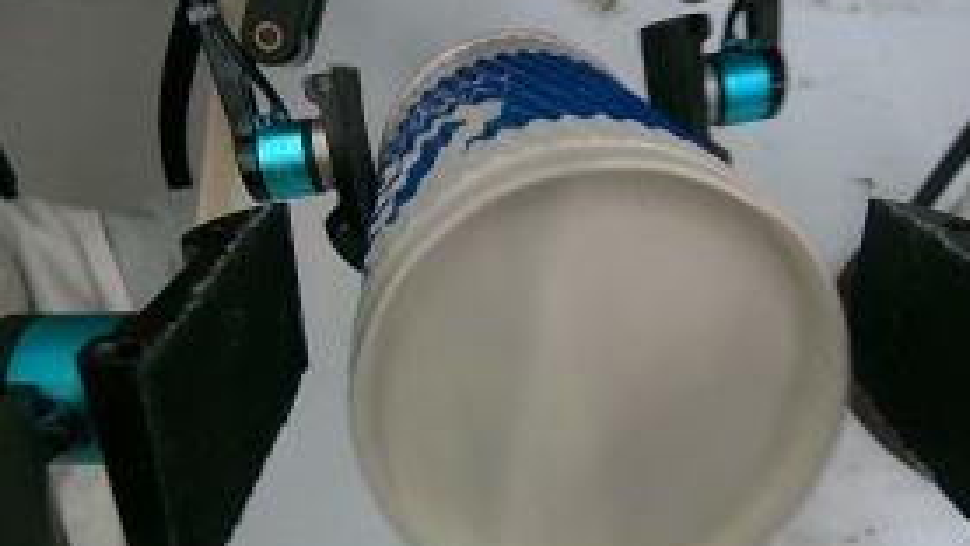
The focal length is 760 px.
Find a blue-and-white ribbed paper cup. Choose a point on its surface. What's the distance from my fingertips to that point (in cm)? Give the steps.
Where the fingertips would meet: pixel (574, 333), depth ≈ 11.2 cm
Blue-and-white ribbed paper cup: pixel (600, 365), depth ≈ 9.6 cm
Forward = object depth - fingertip depth = 9.6 - 11.2 = -1.6 cm
Right of the fingertips ≈ 0.2 cm
Down from the fingertips ≈ 0.3 cm
Straight-line distance = sqrt(forward^2 + right^2 + down^2) = sqrt((-1.6)^2 + 0.2^2 + 0.3^2) = 1.6 cm
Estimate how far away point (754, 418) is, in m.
0.099
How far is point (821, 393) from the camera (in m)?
0.096
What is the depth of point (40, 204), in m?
0.379
